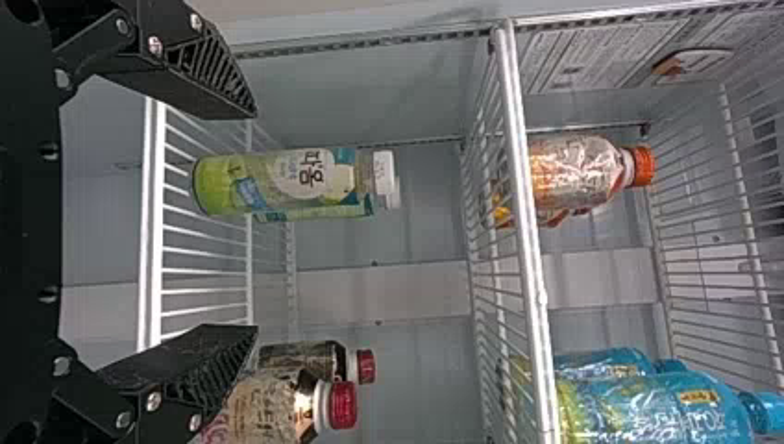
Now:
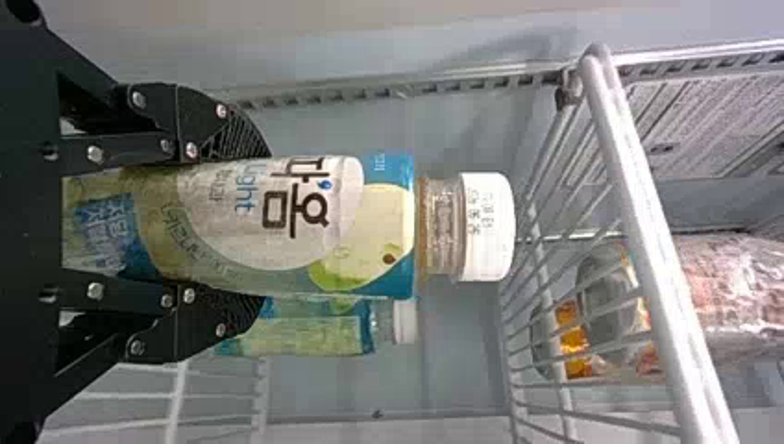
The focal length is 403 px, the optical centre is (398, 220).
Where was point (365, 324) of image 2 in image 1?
[366, 196]
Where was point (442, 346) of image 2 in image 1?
[421, 216]
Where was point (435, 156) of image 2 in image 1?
[411, 79]
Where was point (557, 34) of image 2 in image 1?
[485, 6]
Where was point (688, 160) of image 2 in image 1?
[591, 77]
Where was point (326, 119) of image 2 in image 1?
[336, 58]
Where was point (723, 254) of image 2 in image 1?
[571, 146]
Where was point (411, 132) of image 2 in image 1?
[394, 64]
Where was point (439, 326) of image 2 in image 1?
[418, 201]
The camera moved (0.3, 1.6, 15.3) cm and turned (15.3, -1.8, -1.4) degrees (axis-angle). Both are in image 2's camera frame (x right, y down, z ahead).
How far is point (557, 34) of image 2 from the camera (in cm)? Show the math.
Same point in image 1: (485, 6)
Lens distortion: small
With the camera's turn undone = (485, 6) rotated by (-15.3, 1.8, 1.4) degrees = (493, 130)
Disparity in y = 130 − 34 = 96 px
Pixels from centre = 130 − 220 = -90 px
Depth = (focal length × move down − pixels from centre × move ahead) / disparity = (403 × 1.6 − (-90) × 15.3) / 96 = (644.8 − (-1377)) / 96 = 2021.8 / 96 = 21.1 cm
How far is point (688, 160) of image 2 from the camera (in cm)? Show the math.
Same point in image 1: (591, 77)
Lens distortion: small
With the camera's turn undone = (591, 77) rotated by (-15.3, 1.8, 1.4) degrees = (598, 194)
Disparity in x = 598 − 688 = -90 px
Pixels from centre = 598 − 398 = 200 px
Depth = (focal length × move right − pixels from centre × move ahead) / disparity = (403 × 0.3 − 200 × 15.3) / (-90) = (120.9 − 3060) / (-90) = -2939.1 / (-90) = 32.7 cm
